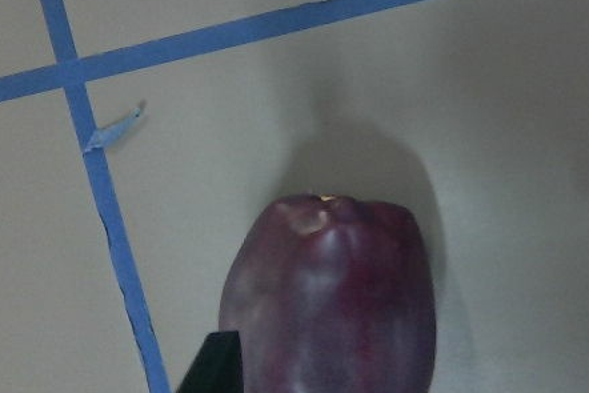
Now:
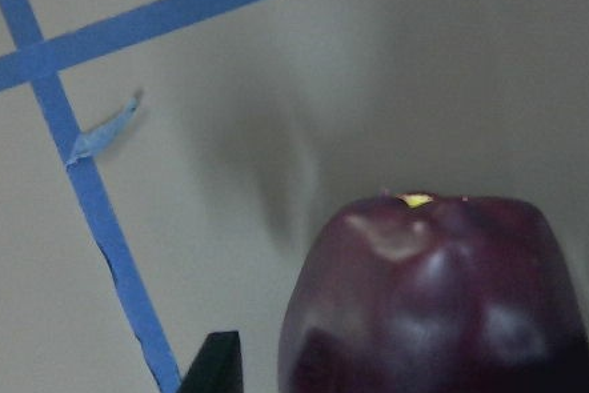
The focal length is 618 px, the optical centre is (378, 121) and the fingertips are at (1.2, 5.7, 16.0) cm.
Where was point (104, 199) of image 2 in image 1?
[108, 181]
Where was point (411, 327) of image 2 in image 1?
[308, 283]
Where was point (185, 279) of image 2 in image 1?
[162, 246]
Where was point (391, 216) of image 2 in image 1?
[305, 205]
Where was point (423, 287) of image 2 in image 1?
[318, 254]
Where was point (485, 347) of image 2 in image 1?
[359, 304]
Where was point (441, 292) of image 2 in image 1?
[330, 259]
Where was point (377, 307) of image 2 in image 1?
[287, 267]
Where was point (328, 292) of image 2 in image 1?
[262, 258]
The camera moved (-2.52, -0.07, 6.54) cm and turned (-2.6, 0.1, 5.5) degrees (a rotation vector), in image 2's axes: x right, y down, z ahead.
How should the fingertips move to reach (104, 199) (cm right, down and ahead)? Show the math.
Match in image 1: (108, 181)
Lens distortion: small
With the camera's turn undone = (108, 181) rotated by (2.6, -0.1, -5.5) degrees = (114, 178)
Parallax in y = 178 − 199 = -21 px
Pixels from centre = 178 − 121 = 57 px
Depth = (focal length × move down − pixels from centre × move ahead) / parallax = (618 × (-0.07) − 57 × 6.54) / (-21) = (-43.26 − 372.78) / (-21) = -416.04 / (-21) = 19.8 cm
Right of the camera = (x − centre x) × depth / focal length = (104 − 378) × 19.8 / 618 = -8.8 cm
Down from the camera = (y − centre y) × depth / focal length = (199 − 121) × 19.8 / 618 = 2.5 cm
Offset = (right, down, depth) − fingertips = (-8.8, 2.5, 19.8) − (1.2, 5.7, 16.0) = (-10.0, -3.2, 3.8) cm
Is that point where the fingertips would close? no
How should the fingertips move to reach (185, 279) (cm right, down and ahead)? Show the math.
Match in image 1: (162, 246)
Lens distortion: small
With the camera's turn undone = (162, 246) rotated by (2.6, -0.1, -5.5) degrees = (174, 237)
Parallax in y = 237 − 279 = -42 px
Pixels from centre = 237 − 121 = 116 px
Depth = (focal length × move down − pixels from centre × move ahead) / parallax = (618 × (-0.07) − 116 × 6.54) / (-42) = (-43.26 − 758.64) / (-42) = -801.9 / (-42) = 19.1 cm
Right of the camera = (x − centre x) × depth / focal length = (185 − 378) × 19.1 / 618 = -6.0 cm
Down from the camera = (y − centre y) × depth / focal length = (279 − 121) × 19.1 / 618 = 4.9 cm
Offset = (right, down, depth) − fingertips = (-6.0, 4.9, 19.1) − (1.2, 5.7, 16.0) = (-7.2, -0.8, 3.1) cm
Is that point where the fingertips would close? no
